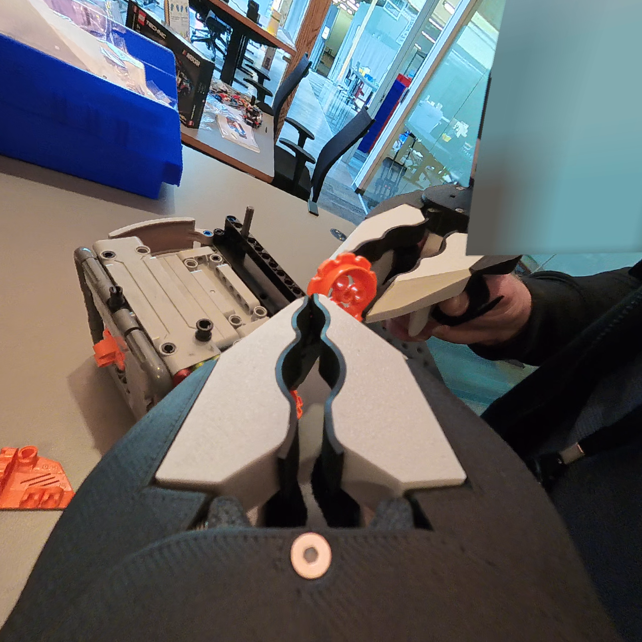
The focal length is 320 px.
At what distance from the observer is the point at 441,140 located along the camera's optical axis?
3.89 m

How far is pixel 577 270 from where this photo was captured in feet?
8.22

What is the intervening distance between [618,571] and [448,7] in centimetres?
551.8

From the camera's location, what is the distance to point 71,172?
0.32 m

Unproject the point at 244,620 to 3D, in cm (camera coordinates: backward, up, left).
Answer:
(-4.1, -4.0, 1.0)

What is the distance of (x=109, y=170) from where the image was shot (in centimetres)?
33.1

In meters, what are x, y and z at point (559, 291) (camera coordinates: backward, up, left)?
(-0.285, 0.025, -0.206)

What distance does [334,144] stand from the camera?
227.3 centimetres

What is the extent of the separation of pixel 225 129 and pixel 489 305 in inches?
69.35

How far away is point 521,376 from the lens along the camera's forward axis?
2.96 meters

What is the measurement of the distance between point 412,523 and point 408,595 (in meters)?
0.01

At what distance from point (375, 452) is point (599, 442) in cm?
21.8

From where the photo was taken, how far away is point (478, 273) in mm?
180

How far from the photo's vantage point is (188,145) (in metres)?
1.42

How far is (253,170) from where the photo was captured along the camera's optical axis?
1.50 meters

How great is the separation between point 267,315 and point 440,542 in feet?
0.49

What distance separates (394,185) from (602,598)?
4.54 m

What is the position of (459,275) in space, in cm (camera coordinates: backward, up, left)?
(-17.4, 2.4, -7.3)
